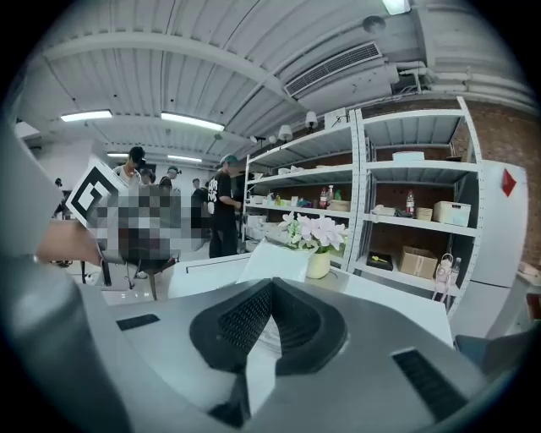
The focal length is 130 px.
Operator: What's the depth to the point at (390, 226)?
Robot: 1.16 metres.
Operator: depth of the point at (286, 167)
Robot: 2.40 metres.
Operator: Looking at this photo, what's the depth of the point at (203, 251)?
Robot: 2.37 metres.
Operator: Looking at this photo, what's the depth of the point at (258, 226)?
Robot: 2.12 metres.
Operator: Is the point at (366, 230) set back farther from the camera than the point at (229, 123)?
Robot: No.
